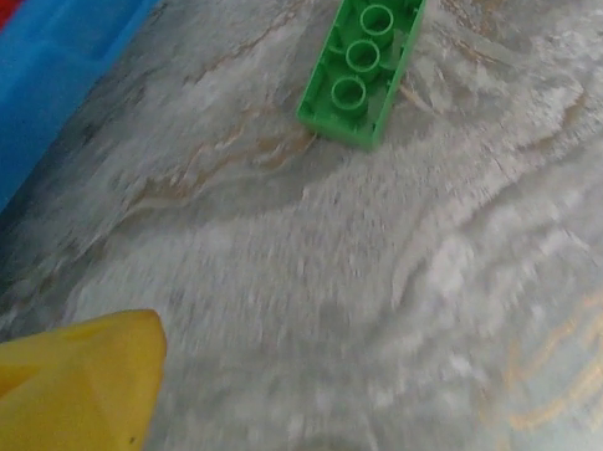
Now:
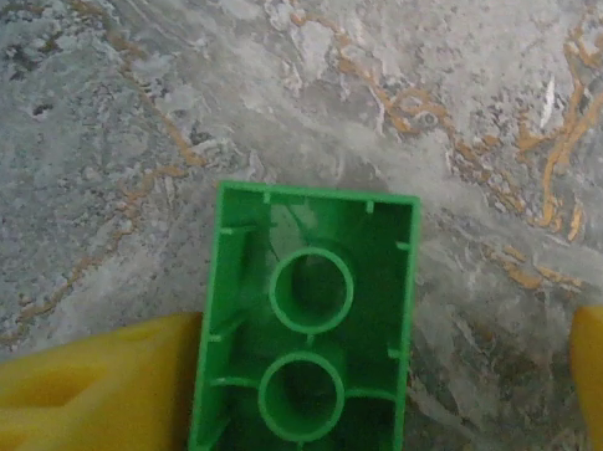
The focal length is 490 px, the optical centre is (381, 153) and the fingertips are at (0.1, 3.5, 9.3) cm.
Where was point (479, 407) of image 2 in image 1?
[442, 106]
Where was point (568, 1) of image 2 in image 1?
out of view
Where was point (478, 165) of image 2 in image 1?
[452, 5]
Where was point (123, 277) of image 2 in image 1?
[287, 35]
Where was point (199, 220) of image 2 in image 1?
[324, 15]
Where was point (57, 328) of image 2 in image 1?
[255, 53]
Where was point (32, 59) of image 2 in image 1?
out of view
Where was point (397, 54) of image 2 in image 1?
out of view
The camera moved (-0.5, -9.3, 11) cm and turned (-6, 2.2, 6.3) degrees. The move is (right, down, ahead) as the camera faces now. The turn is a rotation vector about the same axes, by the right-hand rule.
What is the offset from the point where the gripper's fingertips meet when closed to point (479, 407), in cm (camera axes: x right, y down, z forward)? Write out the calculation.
Match in image 1: (442, 106)
Lens distortion: small
Without the rotation = (442, 106) rotated by (6, -2.2, -6.3) degrees = (415, 48)
Shift in y = 48 - 407 = -359 px
Pixels from centre = 48 - 153 = -105 px
Depth = (focal length · move down - pixels from centre · move ahead) / shift = (490 · (-9.3) - (-105) · 11) / (-359) = (-4557 - (-1155)) / (-359) = -3402 / (-359) = 9.5 cm
Right of the camera = (x - centre x) · depth / focal length = (479 - 381) · 9.5 / 490 = 1.9 cm
Down from the camera = (y - centre y) · depth / focal length = (407 - 153) · 9.5 / 490 = 4.9 cm
Offset = (right, down, depth) - fingertips = (1.9, 4.9, 9.5) - (0.1, 3.5, 9.3) = (1.8, 1.4, 0.2) cm
Would closing now pinch that exact spot? maybe
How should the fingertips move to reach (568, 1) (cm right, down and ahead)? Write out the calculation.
Match in image 1: out of view, so can't triangulate
Estimated depth ≈ 10.3 cm
Right of the camera = (x - centre x) · depth / focal length = (568 - 381) · 10.3 / 490 = 3.9 cm
Down from the camera = (y - centre y) · depth / focal length = (1 - 153) · 10.3 / 490 = -3.2 cm
Offset = (right, down, depth) - fingertips = (3.9, -3.2, 10.3) - (0.1, 3.5, 9.3) = (3.8, -6.7, 1.0) cm
Would closing now pinch that exact spot? no
